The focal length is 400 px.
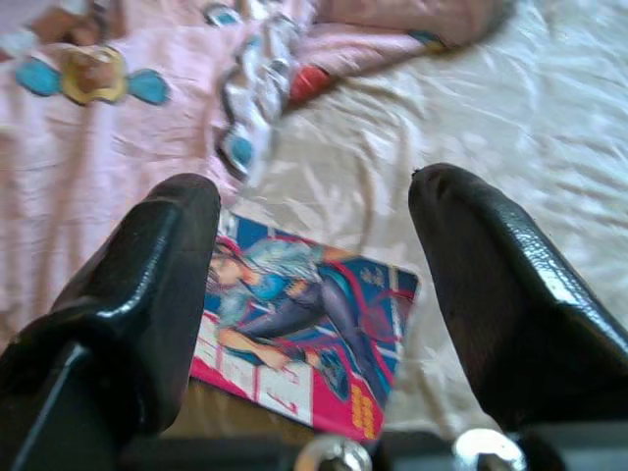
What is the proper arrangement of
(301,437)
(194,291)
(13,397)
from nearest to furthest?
(13,397) → (194,291) → (301,437)

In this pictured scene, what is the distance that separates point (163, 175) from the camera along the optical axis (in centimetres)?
37.7

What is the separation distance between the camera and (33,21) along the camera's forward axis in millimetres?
469

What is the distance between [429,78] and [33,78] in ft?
1.491

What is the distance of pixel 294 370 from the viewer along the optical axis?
1.046ft

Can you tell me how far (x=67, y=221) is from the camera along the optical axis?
337 mm

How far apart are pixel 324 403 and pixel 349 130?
307 mm

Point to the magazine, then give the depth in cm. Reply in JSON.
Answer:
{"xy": [304, 319], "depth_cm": 33.9}

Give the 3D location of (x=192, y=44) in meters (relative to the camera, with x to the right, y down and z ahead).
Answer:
(-0.138, -0.215, 0.450)

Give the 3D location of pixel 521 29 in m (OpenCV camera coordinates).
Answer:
(0.324, -0.313, 0.605)

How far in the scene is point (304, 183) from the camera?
1.399 feet

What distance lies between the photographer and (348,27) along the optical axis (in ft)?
1.732

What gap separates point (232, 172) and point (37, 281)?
195 mm

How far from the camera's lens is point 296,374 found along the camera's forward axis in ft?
1.042

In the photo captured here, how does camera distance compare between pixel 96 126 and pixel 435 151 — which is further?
pixel 435 151

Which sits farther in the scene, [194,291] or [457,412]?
[457,412]

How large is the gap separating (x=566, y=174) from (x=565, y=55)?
0.242m

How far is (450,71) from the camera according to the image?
1.777ft
